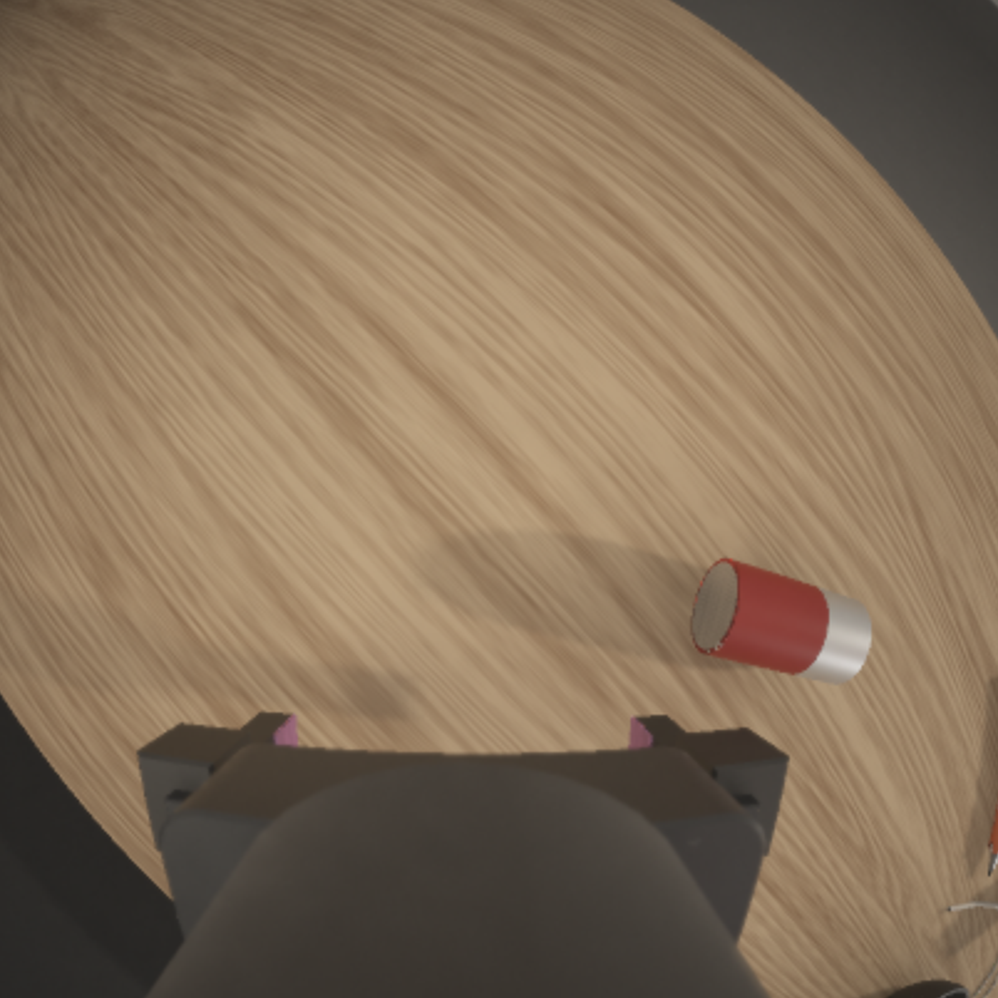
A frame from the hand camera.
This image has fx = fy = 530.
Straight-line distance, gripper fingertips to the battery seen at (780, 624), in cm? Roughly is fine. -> Approximately 11 cm.
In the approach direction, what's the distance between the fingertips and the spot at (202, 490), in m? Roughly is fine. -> 0.03 m ahead.
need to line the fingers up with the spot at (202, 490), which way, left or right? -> Pretty sure it's left.
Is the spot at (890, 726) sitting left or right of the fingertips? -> For the spot at (890, 726), it's right.
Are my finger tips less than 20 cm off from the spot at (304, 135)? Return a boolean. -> false
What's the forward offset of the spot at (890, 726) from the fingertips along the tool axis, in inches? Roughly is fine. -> 1 in from the fingertips.
